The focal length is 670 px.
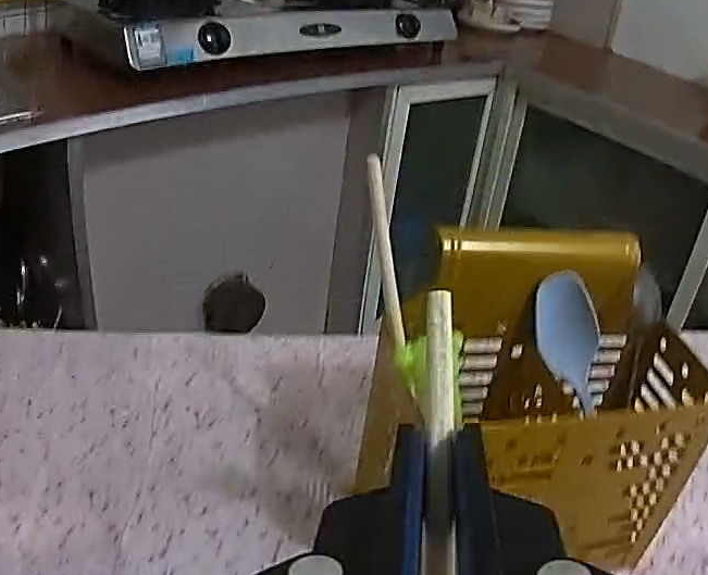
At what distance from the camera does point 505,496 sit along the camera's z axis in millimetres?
98

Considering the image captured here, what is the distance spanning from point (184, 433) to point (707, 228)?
3.484 ft

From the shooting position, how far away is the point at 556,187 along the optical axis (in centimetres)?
140.2

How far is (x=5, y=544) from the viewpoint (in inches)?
11.82

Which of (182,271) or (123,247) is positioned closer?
(123,247)

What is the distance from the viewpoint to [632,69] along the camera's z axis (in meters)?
1.573

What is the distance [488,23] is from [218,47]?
36.72 inches

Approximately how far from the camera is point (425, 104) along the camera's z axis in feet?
4.170

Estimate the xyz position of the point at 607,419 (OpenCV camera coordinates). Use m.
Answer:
(0.102, 0.054, 0.256)

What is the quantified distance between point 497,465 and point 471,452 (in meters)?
0.162

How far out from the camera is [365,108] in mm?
1229

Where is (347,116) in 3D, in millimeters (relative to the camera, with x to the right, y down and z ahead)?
(-16, -322, 1244)

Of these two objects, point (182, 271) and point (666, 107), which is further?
point (666, 107)

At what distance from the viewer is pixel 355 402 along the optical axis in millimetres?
427

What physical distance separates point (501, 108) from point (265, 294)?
25.03 inches

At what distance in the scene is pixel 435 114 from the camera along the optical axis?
1300 mm

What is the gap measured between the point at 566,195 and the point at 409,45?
46.8 centimetres

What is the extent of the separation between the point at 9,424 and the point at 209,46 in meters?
0.739

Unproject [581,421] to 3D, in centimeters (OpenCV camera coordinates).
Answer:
(9.0, 5.4, 25.5)

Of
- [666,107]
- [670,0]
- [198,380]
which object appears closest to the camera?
[198,380]

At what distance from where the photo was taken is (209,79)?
969 mm

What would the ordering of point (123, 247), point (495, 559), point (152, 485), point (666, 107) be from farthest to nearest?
point (666, 107)
point (123, 247)
point (152, 485)
point (495, 559)

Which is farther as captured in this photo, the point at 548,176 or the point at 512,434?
the point at 548,176
